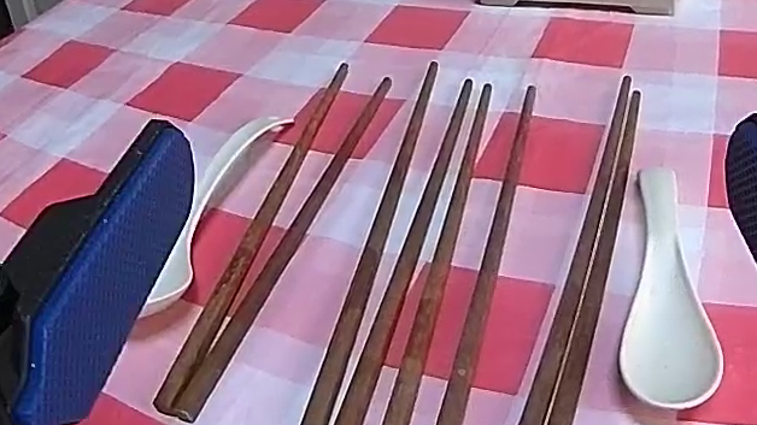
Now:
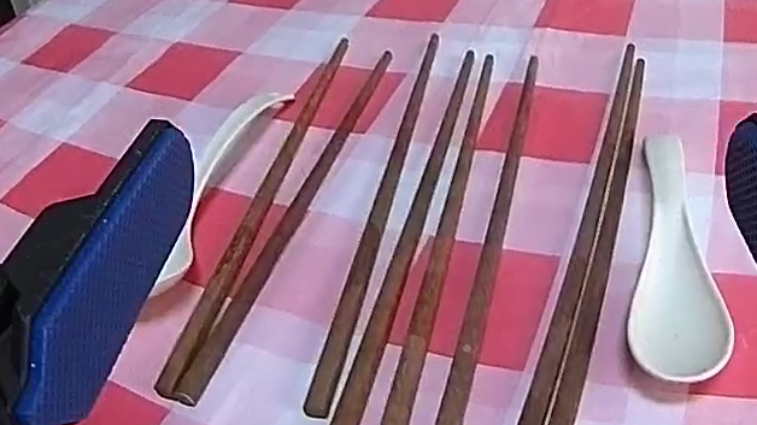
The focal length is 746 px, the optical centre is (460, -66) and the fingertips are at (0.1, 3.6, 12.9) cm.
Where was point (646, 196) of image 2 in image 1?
[640, 227]
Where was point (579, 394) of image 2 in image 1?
[571, 417]
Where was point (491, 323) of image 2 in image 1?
[485, 348]
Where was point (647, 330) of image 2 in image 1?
[639, 357]
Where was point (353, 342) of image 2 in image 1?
[350, 363]
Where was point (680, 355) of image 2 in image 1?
[670, 383]
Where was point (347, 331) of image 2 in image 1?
[344, 352]
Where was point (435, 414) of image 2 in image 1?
out of view
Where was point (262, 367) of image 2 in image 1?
[259, 387]
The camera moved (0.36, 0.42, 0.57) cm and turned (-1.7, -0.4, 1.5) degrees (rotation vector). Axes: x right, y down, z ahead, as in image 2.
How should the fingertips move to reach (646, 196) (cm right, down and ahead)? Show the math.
Same point in image 1: (640, 227)
Lens distortion: too large to triangulate
Depth ≈ 29.5 cm
Right of the camera ≈ 7.9 cm
Down from the camera ≈ 11.1 cm
From the fingertips = (right, down, depth) − fingertips = (7.9, 11.1, 29.5) − (0.1, 3.6, 12.9) = (7.8, 7.5, 16.6) cm
Between the fingers? no
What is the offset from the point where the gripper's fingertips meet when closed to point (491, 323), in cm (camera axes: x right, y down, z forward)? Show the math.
Same point in image 1: (485, 348)
Lens distortion: too large to triangulate
Depth ≈ 24.3 cm
Right of the camera ≈ 1.1 cm
Down from the camera ≈ 14.0 cm
From the fingertips = (right, down, depth) − fingertips = (1.1, 14.0, 24.3) − (0.1, 3.6, 12.9) = (1.0, 10.4, 11.4) cm
Between the fingers? no
